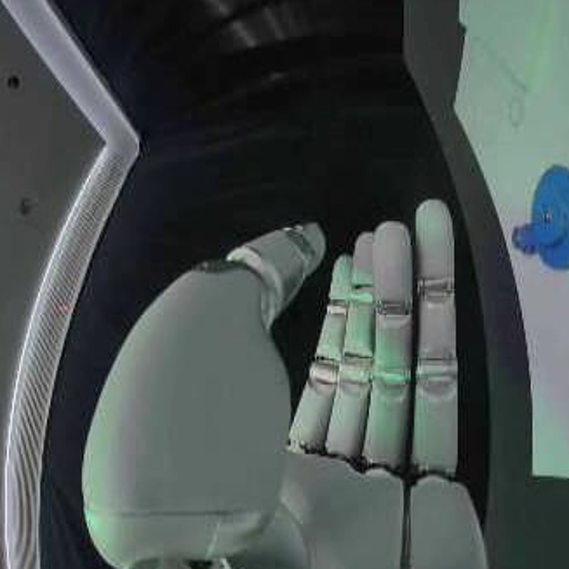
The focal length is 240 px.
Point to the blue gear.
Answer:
(559,218)

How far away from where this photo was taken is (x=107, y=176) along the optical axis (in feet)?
3.56

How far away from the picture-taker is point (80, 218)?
0.97 metres

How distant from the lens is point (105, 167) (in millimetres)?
1074

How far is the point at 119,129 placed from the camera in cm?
113.0

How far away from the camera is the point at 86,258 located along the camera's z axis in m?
0.99
